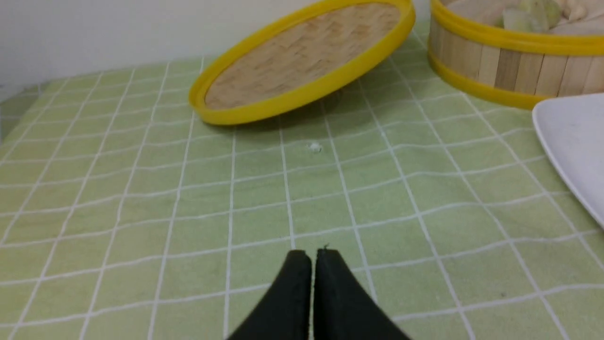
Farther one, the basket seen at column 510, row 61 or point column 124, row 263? the basket seen at column 510, row 61
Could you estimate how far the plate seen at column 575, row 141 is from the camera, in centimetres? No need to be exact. 35 cm
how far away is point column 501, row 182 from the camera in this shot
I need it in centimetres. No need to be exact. 33 cm
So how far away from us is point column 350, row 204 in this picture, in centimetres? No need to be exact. 34 cm
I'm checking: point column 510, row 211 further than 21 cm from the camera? yes
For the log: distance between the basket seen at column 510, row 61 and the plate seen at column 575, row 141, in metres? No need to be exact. 0.09 m
